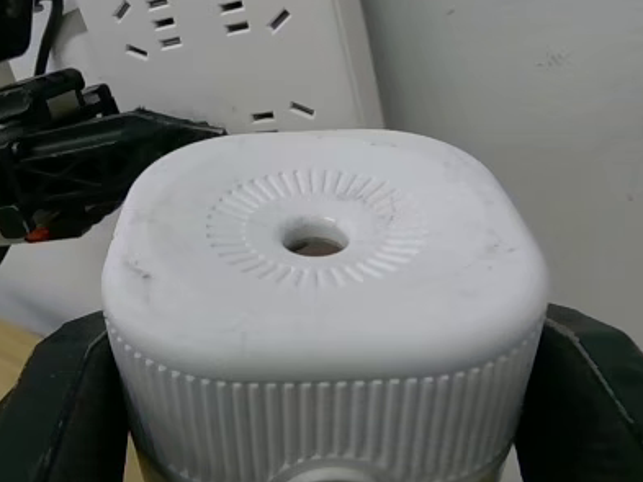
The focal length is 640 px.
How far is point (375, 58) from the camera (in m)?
0.212
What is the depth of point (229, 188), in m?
0.095
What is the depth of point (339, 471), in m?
0.072
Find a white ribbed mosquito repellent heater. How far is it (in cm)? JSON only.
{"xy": [326, 298], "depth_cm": 7.2}
